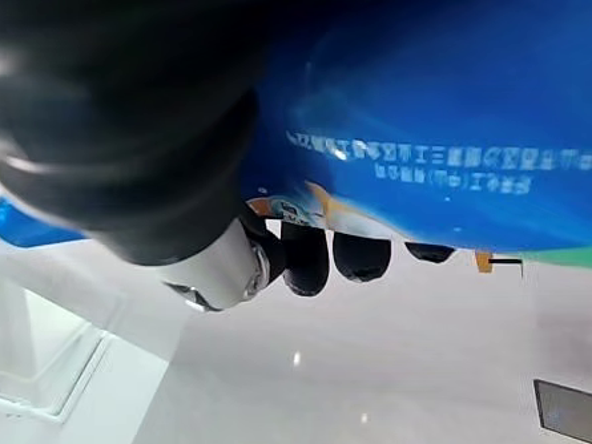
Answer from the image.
Which object has the greater depth, the point at (532, 79) or the point at (318, 169)?
The point at (318, 169) is further away.

Please give distance of the point at (310, 23) from the point at (548, 72).
Around 3.7 cm, point to point.

Find the depth of the point at (253, 56).
Close to 6.9 cm.

